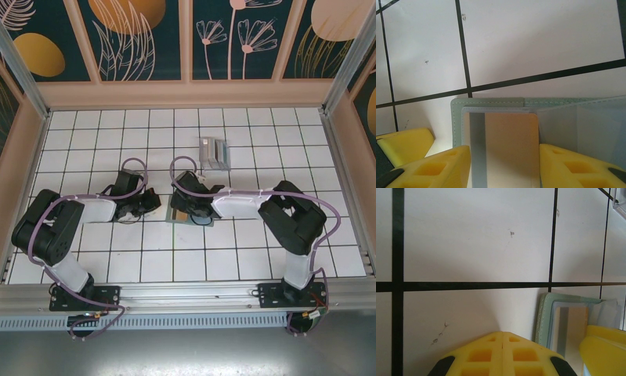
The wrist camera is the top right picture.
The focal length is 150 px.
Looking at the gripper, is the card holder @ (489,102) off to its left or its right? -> Left.
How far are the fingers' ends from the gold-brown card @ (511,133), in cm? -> 1.3 centimeters.
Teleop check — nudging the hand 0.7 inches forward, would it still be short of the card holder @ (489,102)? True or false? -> True.
